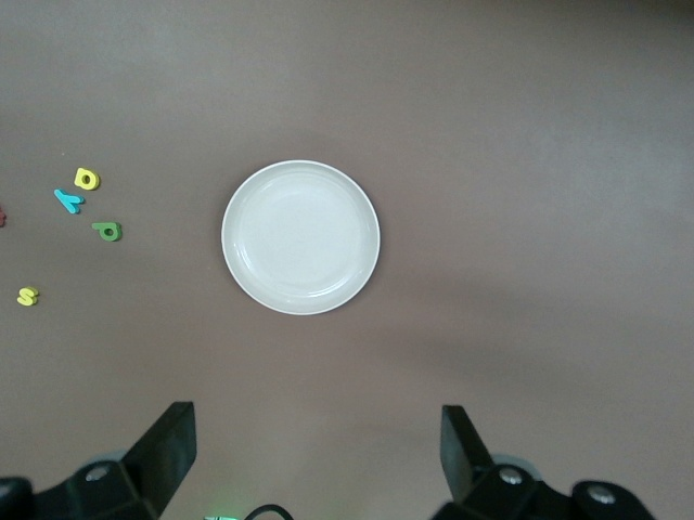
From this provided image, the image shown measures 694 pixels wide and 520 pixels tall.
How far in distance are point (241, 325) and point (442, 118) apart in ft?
1.253

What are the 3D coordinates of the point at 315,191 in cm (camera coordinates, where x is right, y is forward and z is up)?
(-4.4, 53.4, 9.0)

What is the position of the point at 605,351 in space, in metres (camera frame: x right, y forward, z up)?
(0.364, 0.592, -0.128)

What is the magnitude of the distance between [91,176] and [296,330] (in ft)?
1.083

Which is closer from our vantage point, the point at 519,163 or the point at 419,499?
the point at 519,163

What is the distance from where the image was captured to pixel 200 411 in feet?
2.011

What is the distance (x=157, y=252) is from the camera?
1.830ft

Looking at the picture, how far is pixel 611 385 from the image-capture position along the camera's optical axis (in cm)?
60.4

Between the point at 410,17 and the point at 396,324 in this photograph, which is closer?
the point at 410,17

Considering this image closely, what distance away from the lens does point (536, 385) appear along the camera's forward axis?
0.603m

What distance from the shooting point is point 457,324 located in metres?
0.582

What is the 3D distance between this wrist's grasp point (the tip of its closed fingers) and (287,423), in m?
0.494

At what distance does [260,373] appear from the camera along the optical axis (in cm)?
59.9

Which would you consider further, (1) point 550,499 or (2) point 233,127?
(2) point 233,127

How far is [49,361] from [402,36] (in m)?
0.649

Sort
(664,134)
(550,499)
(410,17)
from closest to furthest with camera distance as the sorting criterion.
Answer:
1. (550,499)
2. (410,17)
3. (664,134)

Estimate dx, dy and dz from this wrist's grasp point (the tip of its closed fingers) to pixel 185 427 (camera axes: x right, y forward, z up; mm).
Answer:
(-45, -21, 3)

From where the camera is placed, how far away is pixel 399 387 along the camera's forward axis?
1.978 feet

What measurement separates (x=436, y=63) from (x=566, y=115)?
0.176m

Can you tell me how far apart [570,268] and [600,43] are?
279mm

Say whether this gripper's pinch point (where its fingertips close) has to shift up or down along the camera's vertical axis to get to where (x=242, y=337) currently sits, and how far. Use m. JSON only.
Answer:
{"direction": "down", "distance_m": 0.046}

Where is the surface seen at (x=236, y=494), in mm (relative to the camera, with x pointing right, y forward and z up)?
(-175, 646, -362)

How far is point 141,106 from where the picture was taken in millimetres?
514

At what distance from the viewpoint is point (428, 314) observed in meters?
0.579

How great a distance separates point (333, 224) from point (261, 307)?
15.2 cm

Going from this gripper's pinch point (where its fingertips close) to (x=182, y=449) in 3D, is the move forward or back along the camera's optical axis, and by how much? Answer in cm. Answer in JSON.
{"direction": "back", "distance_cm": 2.5}

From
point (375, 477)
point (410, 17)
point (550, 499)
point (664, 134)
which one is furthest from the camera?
point (375, 477)
